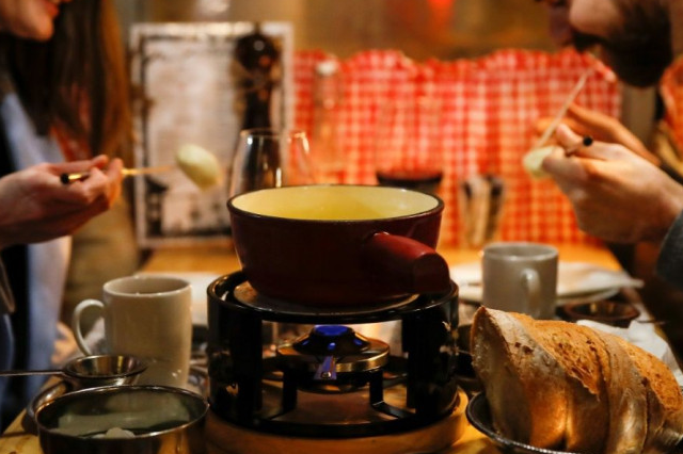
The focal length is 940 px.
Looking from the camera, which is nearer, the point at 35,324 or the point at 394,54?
the point at 35,324

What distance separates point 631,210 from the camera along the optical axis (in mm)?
1454

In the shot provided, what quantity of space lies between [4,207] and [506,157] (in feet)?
4.38

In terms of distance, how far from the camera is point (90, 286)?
248 centimetres

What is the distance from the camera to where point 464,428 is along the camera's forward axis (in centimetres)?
103

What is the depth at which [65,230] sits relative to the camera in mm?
1520

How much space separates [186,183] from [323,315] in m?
1.38

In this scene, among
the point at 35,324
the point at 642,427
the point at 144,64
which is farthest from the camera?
the point at 144,64

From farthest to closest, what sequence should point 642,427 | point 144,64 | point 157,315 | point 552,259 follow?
point 144,64
point 552,259
point 157,315
point 642,427

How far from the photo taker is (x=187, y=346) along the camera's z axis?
1.16 m

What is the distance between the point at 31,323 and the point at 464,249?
0.99 metres

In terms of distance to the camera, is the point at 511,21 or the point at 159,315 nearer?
the point at 159,315

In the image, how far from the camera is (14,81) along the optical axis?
205 cm

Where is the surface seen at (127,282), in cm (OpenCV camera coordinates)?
(-28, 7, 121)

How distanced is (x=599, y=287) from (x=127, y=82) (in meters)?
1.18

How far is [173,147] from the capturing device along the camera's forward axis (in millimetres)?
2233

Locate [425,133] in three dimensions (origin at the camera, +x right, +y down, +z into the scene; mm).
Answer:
(208, -232, 2318)

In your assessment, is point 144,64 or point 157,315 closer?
point 157,315

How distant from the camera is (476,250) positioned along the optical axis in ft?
7.26

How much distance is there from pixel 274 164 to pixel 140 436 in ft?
2.01

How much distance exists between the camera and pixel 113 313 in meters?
1.12

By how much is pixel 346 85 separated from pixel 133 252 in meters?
0.75

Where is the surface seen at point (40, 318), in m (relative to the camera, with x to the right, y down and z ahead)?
(-0.60, 0.18, 1.88)
